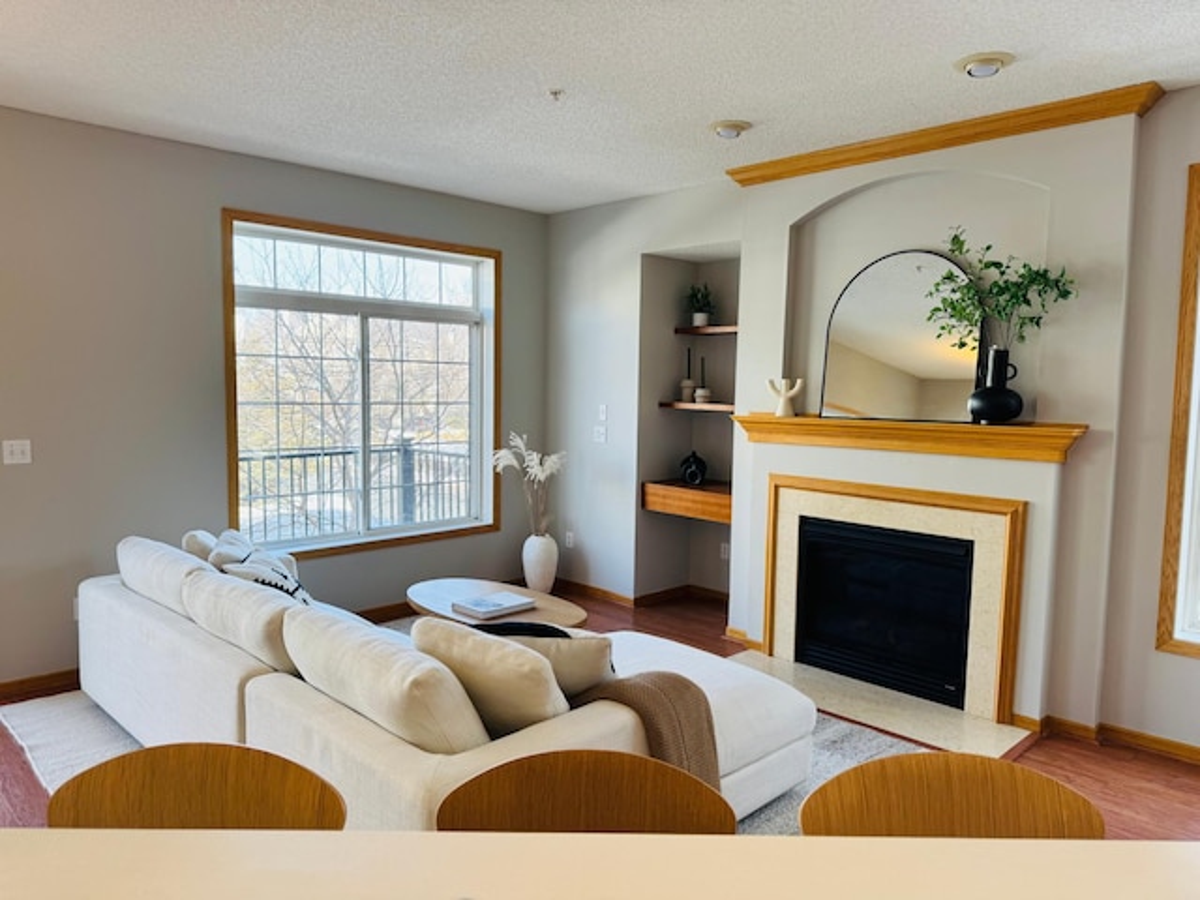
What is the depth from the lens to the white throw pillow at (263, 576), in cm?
315.5
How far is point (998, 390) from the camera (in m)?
3.471
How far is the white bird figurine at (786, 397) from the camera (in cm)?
427.7
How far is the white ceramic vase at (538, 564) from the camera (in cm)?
540.6
